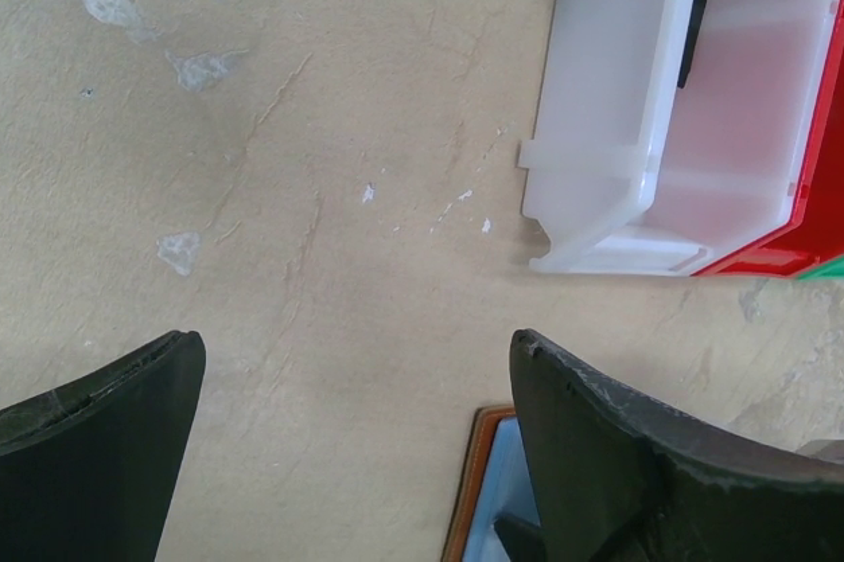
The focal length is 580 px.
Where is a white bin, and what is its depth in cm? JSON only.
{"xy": [630, 151], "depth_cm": 23.8}
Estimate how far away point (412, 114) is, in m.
0.265
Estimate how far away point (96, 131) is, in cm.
20.5
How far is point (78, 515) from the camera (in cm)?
8.7
